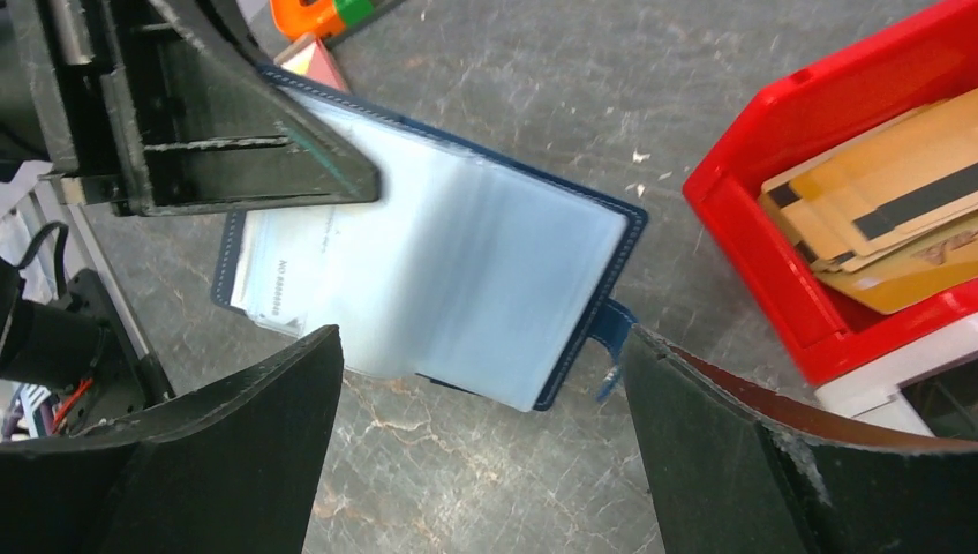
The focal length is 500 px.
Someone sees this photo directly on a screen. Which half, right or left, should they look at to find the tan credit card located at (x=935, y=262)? right
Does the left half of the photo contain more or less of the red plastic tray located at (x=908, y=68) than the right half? less
